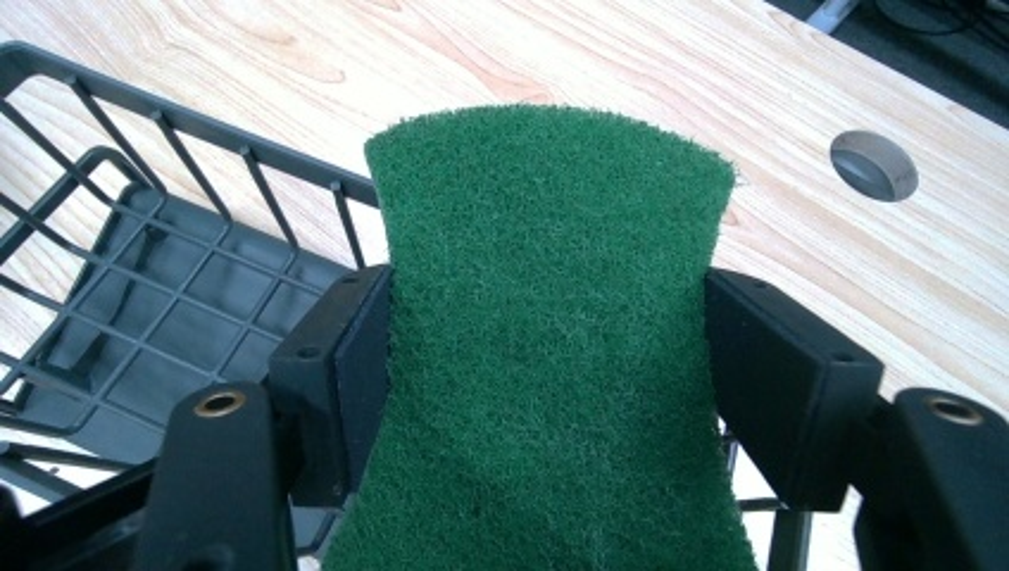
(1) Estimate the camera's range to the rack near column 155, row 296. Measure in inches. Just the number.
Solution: 7
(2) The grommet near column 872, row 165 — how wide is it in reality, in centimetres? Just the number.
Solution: 5
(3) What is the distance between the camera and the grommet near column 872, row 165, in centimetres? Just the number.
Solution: 30
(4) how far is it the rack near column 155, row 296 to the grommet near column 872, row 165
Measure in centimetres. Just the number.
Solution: 37
